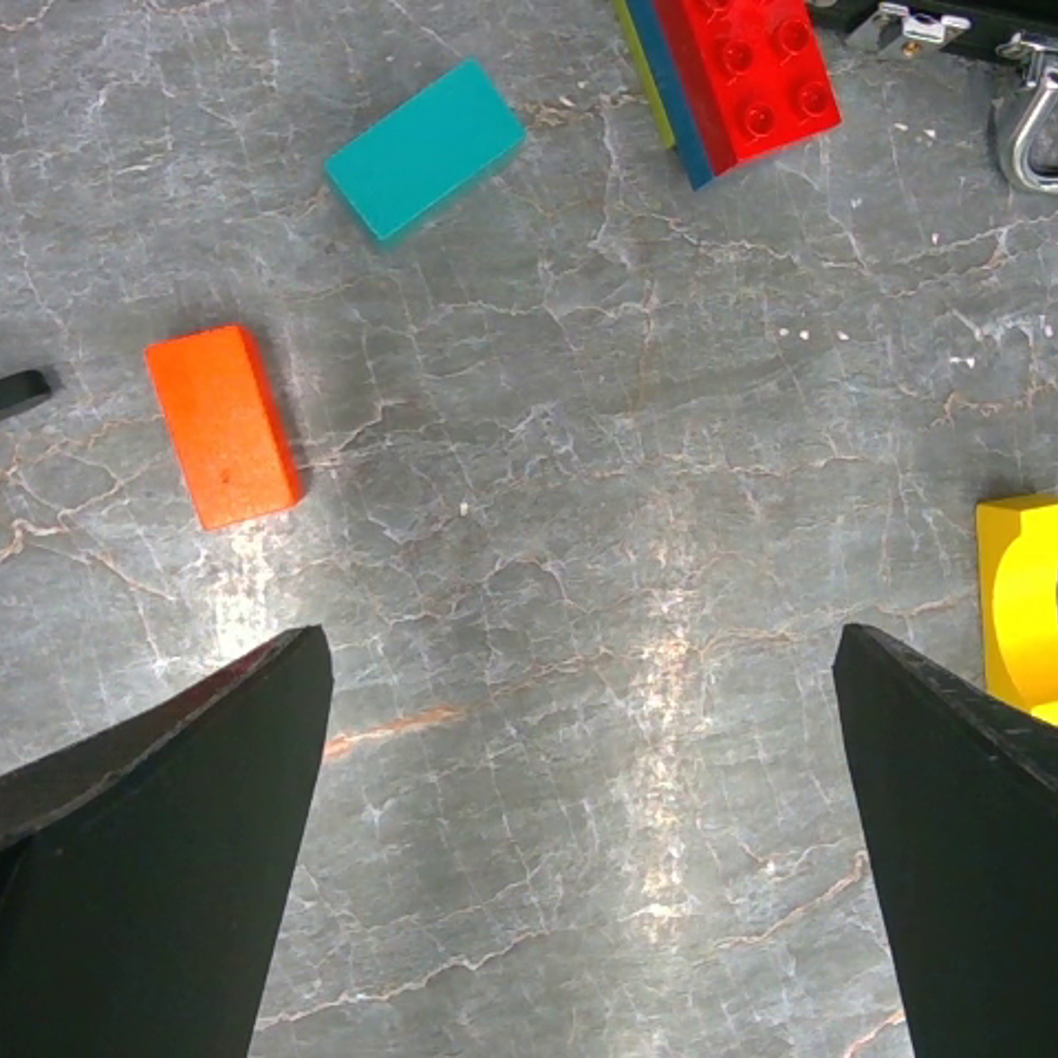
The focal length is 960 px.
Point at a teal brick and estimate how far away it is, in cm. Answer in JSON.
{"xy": [452, 133], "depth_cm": 25.4}
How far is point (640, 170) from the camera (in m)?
0.291
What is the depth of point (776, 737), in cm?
32.5
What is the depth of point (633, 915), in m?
0.323
